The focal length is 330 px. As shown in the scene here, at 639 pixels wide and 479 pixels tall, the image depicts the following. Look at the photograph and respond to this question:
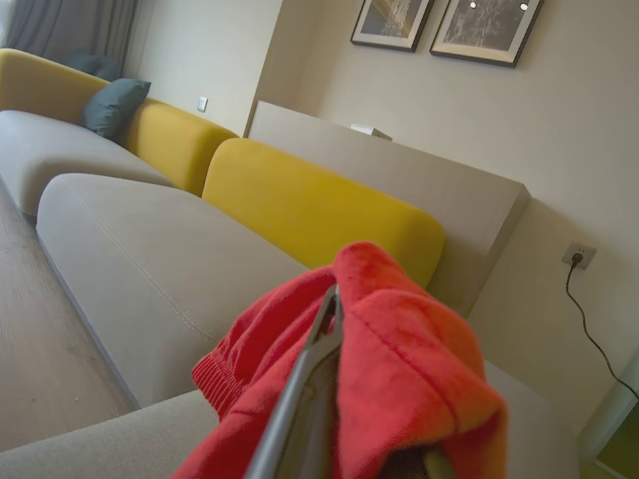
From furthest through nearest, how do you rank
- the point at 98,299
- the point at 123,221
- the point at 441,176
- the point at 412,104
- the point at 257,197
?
the point at 412,104 > the point at 257,197 > the point at 441,176 > the point at 123,221 > the point at 98,299

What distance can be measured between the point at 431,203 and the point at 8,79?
7.446 feet

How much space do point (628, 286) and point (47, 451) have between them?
1.385 metres

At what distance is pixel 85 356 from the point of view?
0.870m

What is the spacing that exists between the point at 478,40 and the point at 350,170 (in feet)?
2.595

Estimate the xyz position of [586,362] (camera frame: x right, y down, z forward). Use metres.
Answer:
(0.876, 0.406, 0.990)

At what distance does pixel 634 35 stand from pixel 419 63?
0.806 m

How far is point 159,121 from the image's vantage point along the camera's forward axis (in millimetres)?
1757

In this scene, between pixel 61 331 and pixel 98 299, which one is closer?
pixel 98 299

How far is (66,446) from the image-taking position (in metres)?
0.342

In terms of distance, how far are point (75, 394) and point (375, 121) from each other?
1.531 m

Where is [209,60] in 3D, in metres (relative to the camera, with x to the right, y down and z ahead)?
(-0.646, -1.060, 1.987)

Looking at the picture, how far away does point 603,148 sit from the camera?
1013mm

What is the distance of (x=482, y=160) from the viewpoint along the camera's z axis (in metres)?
1.293

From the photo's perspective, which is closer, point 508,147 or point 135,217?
point 135,217

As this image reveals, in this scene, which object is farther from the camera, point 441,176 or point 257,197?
point 257,197

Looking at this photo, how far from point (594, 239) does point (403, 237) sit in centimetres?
69.8

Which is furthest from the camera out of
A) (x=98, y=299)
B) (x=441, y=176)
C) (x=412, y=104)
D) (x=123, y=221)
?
(x=412, y=104)

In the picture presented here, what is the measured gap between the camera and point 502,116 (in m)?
1.246

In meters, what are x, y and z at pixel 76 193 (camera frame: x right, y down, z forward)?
(-0.682, -0.128, 0.976)

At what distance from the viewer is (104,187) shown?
1.070m

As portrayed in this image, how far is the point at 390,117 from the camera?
1.591 meters

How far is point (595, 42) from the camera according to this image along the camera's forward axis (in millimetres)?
1040
